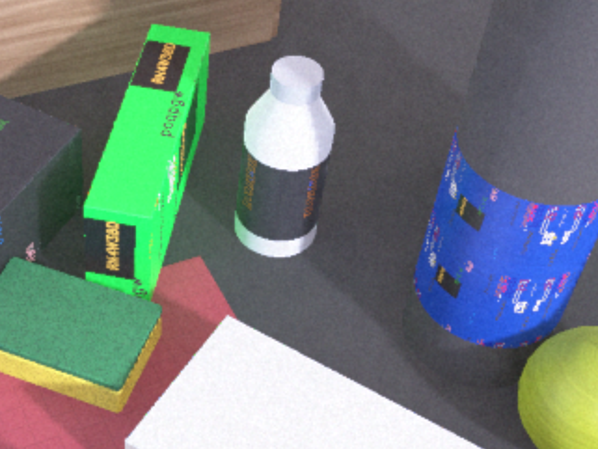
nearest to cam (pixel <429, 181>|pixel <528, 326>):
Pixel <528, 326>.
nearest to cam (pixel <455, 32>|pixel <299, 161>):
Pixel <299, 161>.
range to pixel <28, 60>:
81.3 cm.
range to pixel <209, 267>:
73.9 cm.
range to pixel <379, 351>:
70.9 cm.
